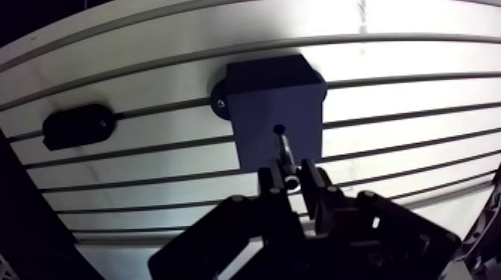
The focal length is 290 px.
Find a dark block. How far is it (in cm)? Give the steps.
Location: (275, 88)
Edge pixels: (231, 118), (321, 106)
Apparent size = √((321 - 231)² + (118 - 106)²) = 91 px
True size ≈ 7.2 cm
Depth = focal length × true size / apparent size = 290 × 7.2 / 91 = 22.9 cm
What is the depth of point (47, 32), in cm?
23.5
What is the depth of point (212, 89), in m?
0.279
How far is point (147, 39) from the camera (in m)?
0.251
